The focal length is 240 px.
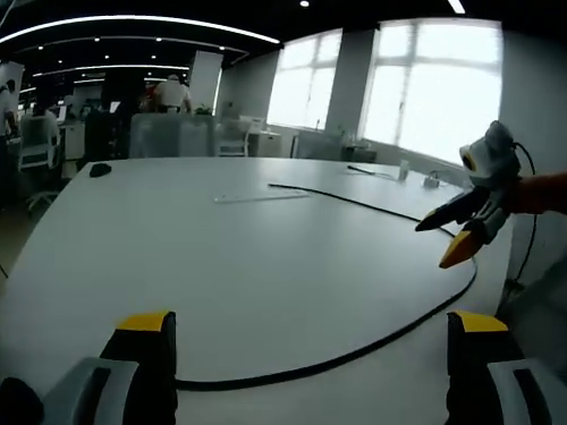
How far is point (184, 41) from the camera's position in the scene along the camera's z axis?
4.349m

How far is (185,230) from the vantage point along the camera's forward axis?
16.32 inches

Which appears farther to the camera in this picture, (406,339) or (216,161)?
(216,161)

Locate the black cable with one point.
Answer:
(285, 374)

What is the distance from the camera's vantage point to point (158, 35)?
386.1cm

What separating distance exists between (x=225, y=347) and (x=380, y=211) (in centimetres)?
59.7

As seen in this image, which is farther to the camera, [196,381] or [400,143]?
[400,143]

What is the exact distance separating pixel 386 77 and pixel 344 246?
2985 millimetres

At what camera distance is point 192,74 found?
531.3 centimetres

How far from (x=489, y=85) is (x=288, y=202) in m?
2.443

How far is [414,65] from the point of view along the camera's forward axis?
2.135 m

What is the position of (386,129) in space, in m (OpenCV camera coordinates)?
(1.256, -1.036, 2.656)

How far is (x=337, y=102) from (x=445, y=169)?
1.911m

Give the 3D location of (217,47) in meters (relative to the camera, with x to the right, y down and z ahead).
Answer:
(-1.839, -4.201, 4.933)

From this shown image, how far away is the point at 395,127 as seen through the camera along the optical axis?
99.75 inches

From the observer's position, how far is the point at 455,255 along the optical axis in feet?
0.757

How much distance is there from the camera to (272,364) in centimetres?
19.3
